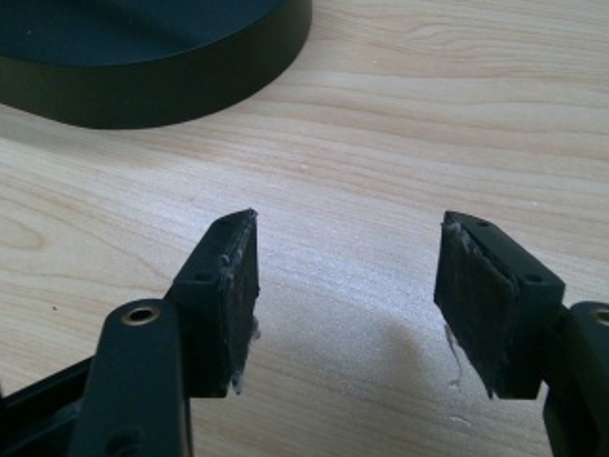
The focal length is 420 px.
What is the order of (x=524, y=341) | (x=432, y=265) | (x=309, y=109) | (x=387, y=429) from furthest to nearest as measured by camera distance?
(x=309, y=109) > (x=432, y=265) > (x=387, y=429) > (x=524, y=341)

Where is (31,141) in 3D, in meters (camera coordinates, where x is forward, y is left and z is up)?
(0.159, 0.104, 0.033)

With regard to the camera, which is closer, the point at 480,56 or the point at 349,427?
the point at 349,427

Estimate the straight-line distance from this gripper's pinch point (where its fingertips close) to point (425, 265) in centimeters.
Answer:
3.3

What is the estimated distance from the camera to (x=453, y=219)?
9.3cm

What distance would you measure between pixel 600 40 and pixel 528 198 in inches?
4.30

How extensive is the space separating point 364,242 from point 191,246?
0.06 m

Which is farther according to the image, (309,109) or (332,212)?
(309,109)

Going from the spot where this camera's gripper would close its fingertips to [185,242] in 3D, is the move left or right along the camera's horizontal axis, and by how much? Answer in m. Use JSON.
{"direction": "left", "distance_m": 0.050}

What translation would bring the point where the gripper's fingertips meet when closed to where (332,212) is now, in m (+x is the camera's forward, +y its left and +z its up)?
(0.029, 0.002, 0.012)

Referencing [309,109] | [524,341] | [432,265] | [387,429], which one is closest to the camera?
[524,341]

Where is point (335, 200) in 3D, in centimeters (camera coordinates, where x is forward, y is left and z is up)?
(14.4, -1.1, 1.0)

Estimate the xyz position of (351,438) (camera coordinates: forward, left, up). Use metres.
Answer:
(0.105, -0.012, -0.054)

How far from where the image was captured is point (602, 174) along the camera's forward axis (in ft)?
0.49

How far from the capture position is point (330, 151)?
0.15 metres

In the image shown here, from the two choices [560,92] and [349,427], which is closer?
[349,427]

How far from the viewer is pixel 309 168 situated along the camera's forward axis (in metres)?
0.15

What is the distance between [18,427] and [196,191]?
0.311 feet

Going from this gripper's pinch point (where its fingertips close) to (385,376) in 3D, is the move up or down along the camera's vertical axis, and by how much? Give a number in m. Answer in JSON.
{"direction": "down", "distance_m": 0.034}

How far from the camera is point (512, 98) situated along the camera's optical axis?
17.0cm

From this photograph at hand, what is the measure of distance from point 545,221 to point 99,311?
0.15 meters

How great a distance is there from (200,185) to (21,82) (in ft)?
0.24

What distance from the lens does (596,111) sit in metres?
0.17

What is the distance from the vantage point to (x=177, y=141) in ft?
0.52

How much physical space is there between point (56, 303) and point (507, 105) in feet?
0.59

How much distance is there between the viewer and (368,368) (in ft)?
0.38

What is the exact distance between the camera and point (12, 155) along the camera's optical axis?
156 millimetres
